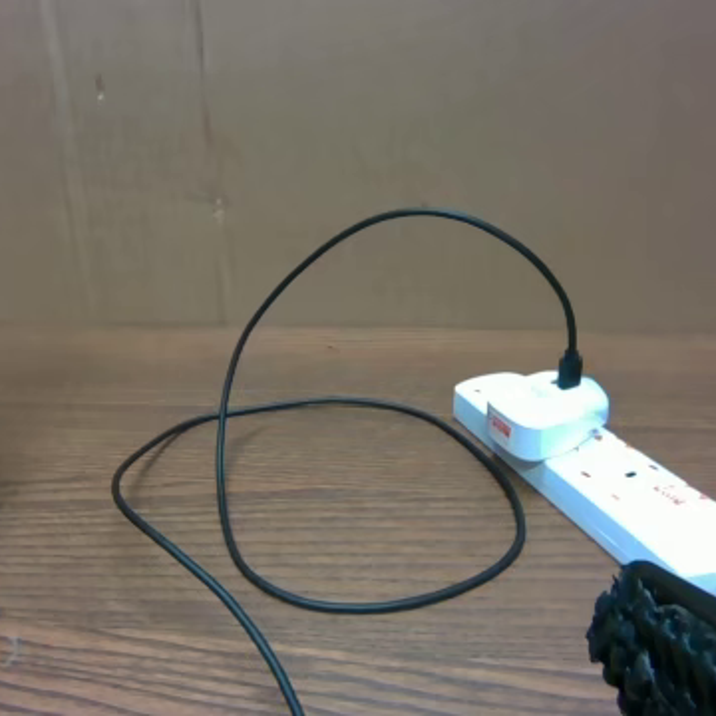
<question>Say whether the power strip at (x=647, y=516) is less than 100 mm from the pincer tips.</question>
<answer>no</answer>
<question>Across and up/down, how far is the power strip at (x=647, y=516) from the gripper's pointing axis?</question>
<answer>178 mm to the right, 143 mm down</answer>
